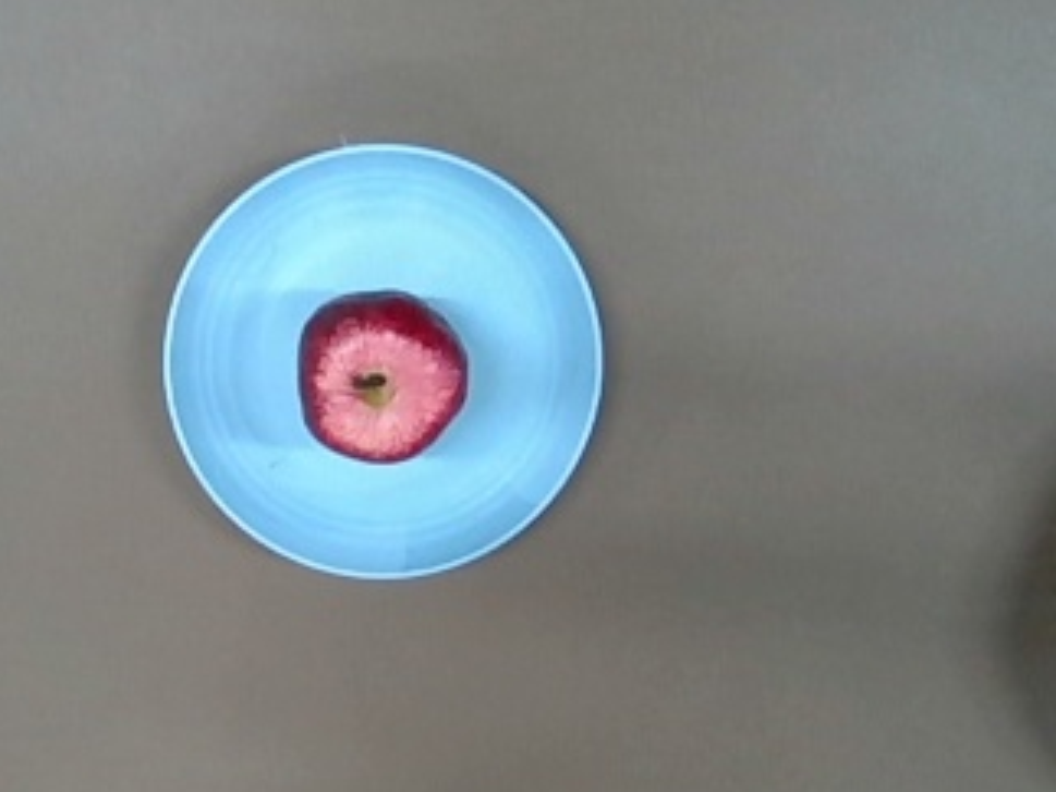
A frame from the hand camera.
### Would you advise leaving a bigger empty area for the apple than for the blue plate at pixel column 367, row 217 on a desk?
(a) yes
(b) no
(b) no

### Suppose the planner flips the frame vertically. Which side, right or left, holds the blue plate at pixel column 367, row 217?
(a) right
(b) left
(b) left

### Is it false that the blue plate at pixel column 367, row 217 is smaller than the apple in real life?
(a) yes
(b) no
(a) yes

